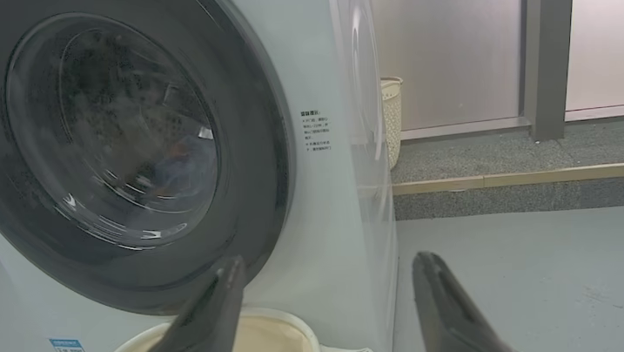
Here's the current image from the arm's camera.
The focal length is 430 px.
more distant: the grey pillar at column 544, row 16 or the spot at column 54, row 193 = The grey pillar at column 544, row 16.
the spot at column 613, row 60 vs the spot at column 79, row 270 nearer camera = The spot at column 79, row 270.
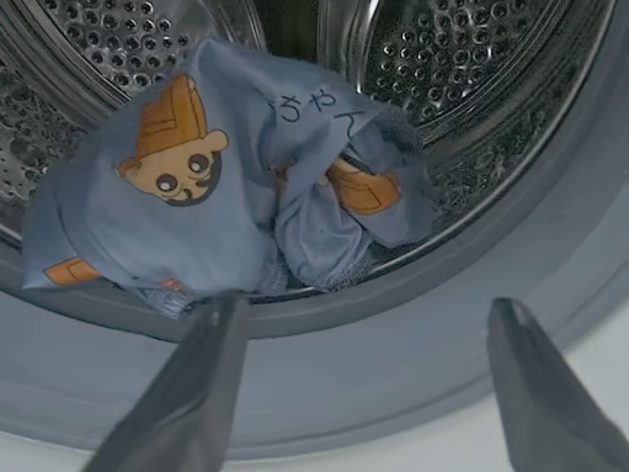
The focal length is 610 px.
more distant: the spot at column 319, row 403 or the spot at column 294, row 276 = The spot at column 294, row 276.
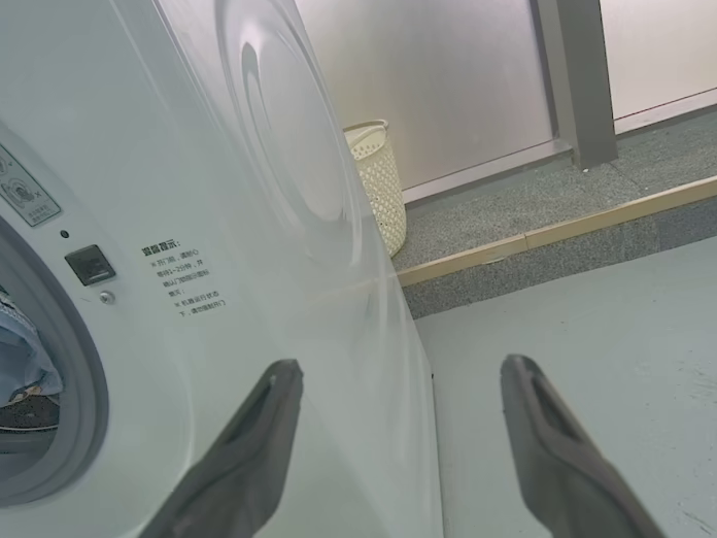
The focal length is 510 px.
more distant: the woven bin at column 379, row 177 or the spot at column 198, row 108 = The woven bin at column 379, row 177.
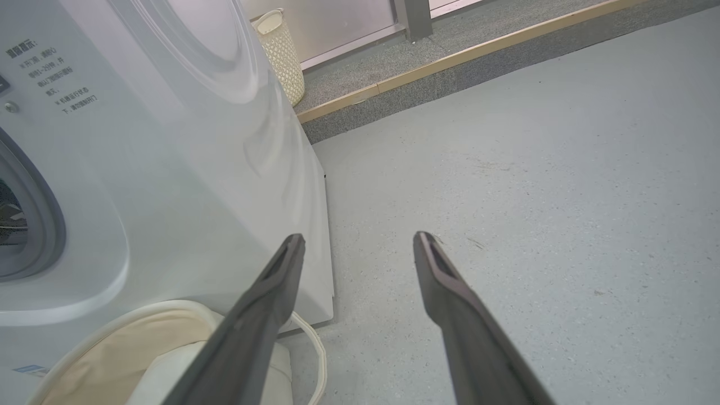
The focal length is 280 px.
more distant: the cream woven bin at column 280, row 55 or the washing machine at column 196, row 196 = The cream woven bin.
